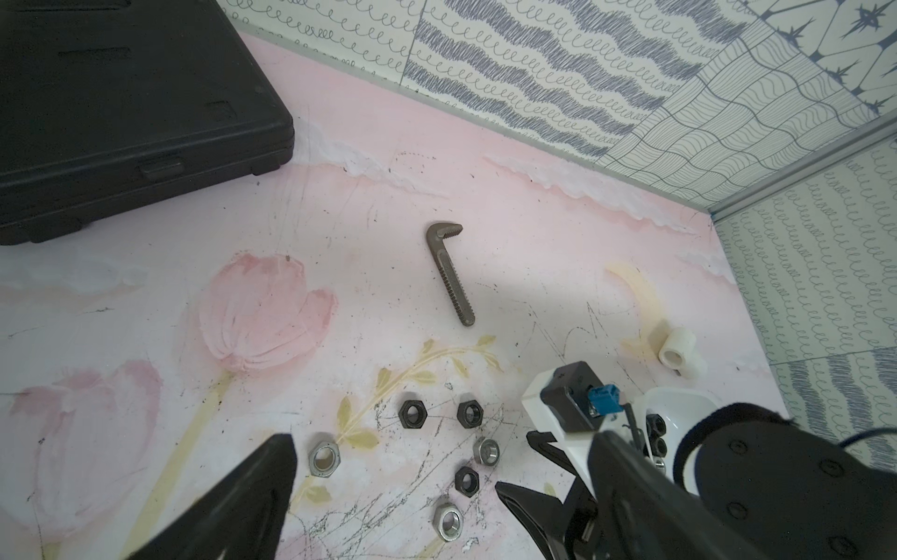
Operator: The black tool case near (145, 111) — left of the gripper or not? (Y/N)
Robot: Y
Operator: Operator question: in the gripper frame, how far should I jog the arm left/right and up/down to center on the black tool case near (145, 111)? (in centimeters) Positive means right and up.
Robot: (-26.4, 8.3)
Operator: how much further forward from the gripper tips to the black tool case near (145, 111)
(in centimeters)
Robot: 24.5
